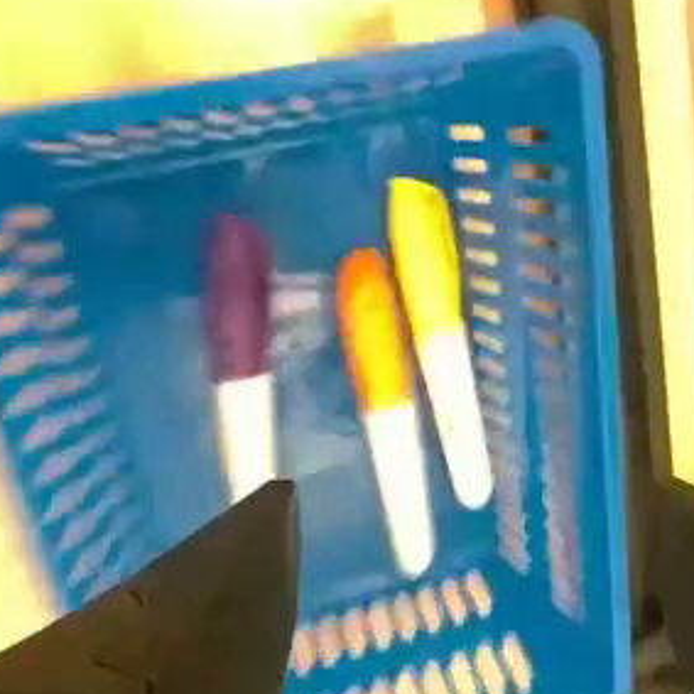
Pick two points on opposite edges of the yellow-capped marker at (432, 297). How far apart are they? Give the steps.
True span ≈ 8.5 cm
Opposite edges: (412, 180), (469, 506)
Apparent span = √((469 − 412)² + (506 − 180)²) = 331 px
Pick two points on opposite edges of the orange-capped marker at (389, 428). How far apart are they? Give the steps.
True span ≈ 8.8 cm
Opposite edges: (357, 250), (416, 574)
Apparent span = √((416 − 357)² + (574 − 250)²) = 329 px
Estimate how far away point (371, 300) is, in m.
0.189
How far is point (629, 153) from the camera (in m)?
0.180
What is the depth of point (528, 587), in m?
0.204
